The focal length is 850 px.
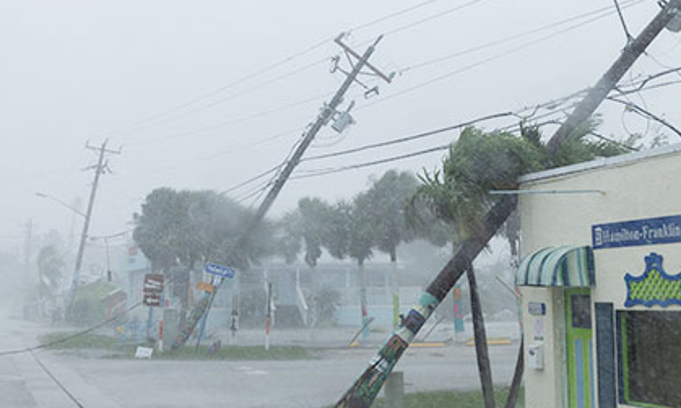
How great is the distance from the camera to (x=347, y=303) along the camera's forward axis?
51.1 m

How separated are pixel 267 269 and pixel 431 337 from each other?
1227 cm

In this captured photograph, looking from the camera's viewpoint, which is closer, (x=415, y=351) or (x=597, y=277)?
(x=597, y=277)

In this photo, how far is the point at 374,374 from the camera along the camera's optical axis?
1337cm

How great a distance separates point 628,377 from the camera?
10.2 metres

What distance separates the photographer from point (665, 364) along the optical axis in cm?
974

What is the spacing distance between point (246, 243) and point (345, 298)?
61.7ft

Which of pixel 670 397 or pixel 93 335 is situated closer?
pixel 670 397

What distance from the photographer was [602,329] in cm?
1061

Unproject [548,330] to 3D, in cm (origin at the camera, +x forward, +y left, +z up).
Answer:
(1186, -292, -178)

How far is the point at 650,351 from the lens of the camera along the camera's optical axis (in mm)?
9987

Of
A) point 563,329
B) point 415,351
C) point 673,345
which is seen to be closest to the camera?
point 673,345

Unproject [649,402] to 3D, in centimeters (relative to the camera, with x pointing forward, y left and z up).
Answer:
(993, -364, -234)

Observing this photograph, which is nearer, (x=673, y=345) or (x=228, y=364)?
(x=673, y=345)

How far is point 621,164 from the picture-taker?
10327 millimetres

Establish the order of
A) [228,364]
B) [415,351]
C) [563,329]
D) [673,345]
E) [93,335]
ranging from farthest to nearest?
[93,335], [415,351], [228,364], [563,329], [673,345]

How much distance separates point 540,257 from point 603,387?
1832mm

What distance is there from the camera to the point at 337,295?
49.9 m

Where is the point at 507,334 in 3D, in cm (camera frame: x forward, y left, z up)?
(4138, -819, -634)

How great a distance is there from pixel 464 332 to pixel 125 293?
2520cm

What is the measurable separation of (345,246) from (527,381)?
81.1 ft

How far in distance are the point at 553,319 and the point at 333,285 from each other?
4104cm

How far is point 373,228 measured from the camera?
116ft
